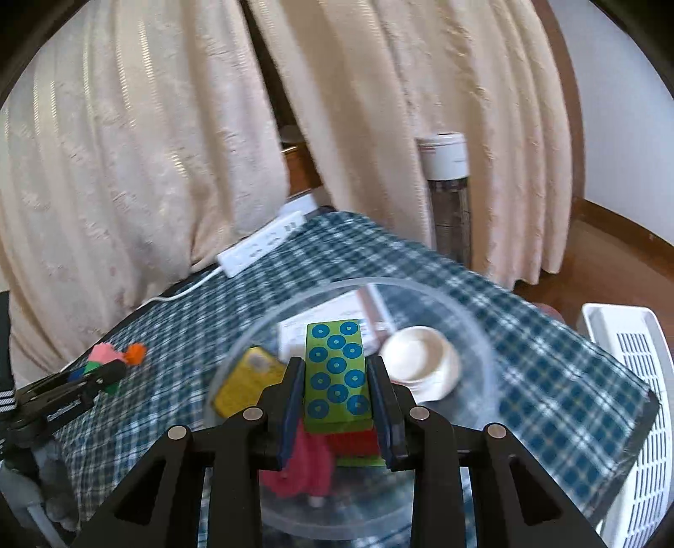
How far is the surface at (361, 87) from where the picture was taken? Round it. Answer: 36 cm.
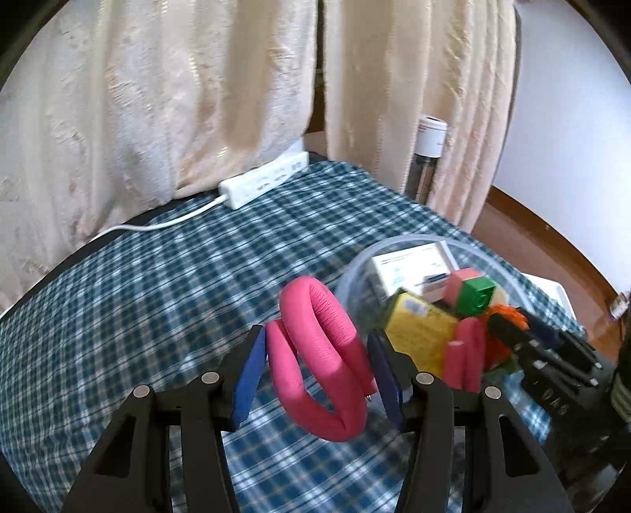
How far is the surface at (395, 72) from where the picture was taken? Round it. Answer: 35 cm.
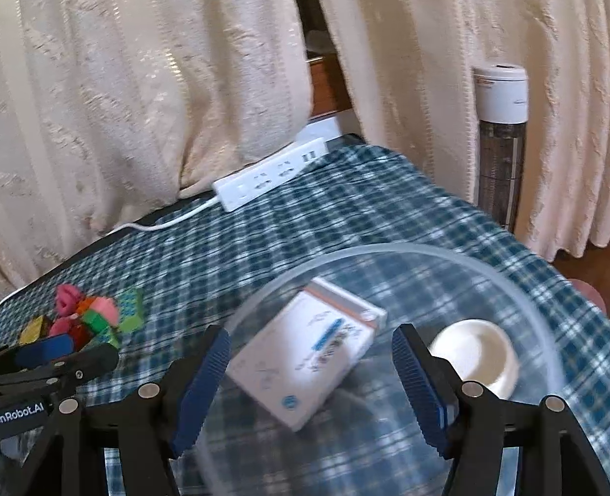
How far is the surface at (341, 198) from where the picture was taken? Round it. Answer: 37 cm.
